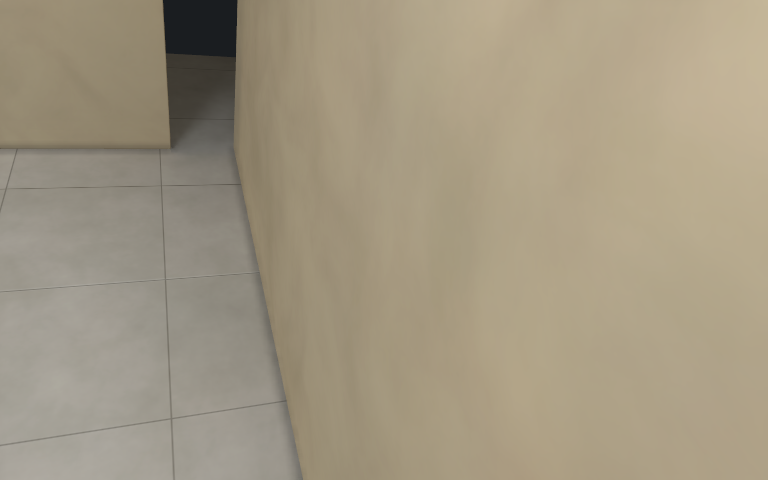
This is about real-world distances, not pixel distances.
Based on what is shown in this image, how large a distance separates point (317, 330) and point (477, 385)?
0.776 metres

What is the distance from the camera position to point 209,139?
2.900 m

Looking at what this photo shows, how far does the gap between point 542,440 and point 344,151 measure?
2.272 feet

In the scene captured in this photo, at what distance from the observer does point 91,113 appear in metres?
2.535

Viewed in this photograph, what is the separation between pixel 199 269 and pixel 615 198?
1.991m

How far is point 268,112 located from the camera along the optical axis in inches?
72.89

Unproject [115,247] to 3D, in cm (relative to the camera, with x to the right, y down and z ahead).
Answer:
(-105.0, 2.9, 220.4)

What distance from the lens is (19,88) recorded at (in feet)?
7.791

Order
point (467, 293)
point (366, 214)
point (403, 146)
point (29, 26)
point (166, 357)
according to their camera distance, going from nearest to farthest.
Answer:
point (467, 293), point (403, 146), point (366, 214), point (166, 357), point (29, 26)

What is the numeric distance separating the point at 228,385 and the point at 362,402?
36.27 inches

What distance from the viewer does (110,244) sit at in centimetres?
221.1

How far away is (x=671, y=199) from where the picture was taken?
1.255 feet

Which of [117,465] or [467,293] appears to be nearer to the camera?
[467,293]

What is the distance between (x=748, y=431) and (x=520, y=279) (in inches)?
9.60

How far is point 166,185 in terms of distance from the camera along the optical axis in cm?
255.2

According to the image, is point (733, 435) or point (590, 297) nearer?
point (733, 435)

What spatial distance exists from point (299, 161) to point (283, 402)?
2.717ft

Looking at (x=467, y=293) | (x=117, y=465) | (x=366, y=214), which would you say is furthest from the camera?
(x=117, y=465)

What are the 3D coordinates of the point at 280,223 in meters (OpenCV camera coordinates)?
(-0.323, -0.051, 1.759)

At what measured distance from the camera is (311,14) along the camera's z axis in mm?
1259

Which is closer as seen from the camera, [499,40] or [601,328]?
[601,328]

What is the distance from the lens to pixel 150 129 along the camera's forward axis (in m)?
2.669

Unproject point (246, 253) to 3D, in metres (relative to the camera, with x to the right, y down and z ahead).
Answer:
(-0.566, 0.056, 2.320)
